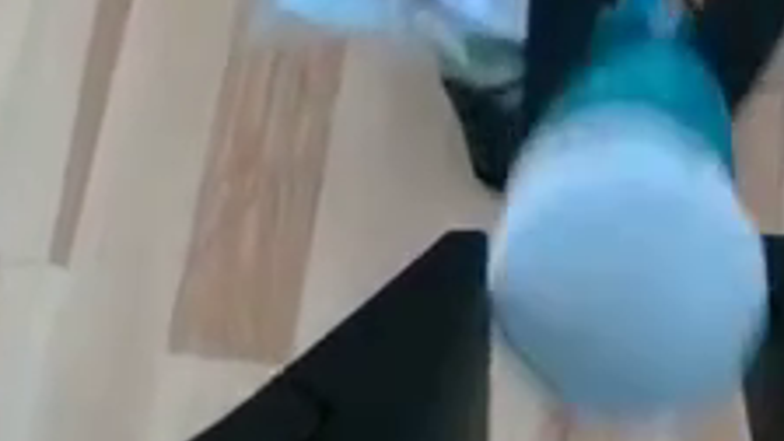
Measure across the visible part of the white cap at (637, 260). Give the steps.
Actual span ~ 2.1 cm
Edges: (491, 260), (761, 260)
Span in pixels = 761 - 491 = 270 px
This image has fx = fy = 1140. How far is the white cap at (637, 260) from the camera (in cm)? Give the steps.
Distance = focal length * actual span / span in pixels = 1140 * 2.1 / 270 = 8.9 cm
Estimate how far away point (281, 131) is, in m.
0.423
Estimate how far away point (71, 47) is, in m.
0.444
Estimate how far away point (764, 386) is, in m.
0.095
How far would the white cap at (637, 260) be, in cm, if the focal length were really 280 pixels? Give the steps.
Distance = focal length * actual span / span in pixels = 280 * 2.1 / 270 = 2.2 cm
